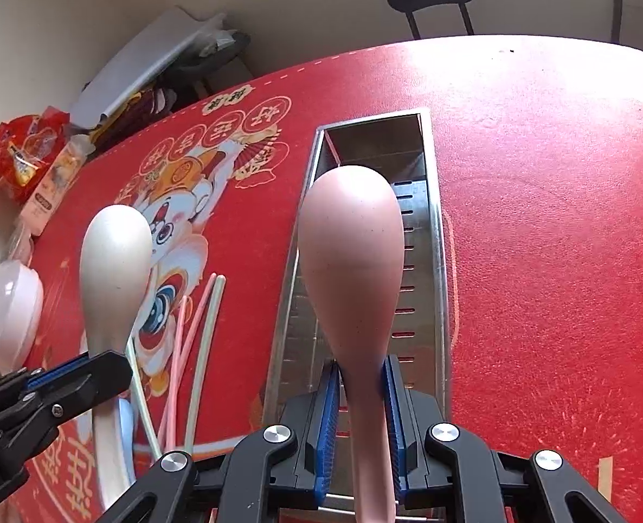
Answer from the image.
> Point to the white spoon.
(116, 265)
> Point (468, 84) and the pink spoon at (350, 253): distance?
About 328 millimeters, straight-line.
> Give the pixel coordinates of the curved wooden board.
This image doesn't seem to have a curved wooden board in it.
> What distance is point (613, 247) from the camera at?
171 millimeters, roughly.
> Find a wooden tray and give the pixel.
I don't see any wooden tray in this image.
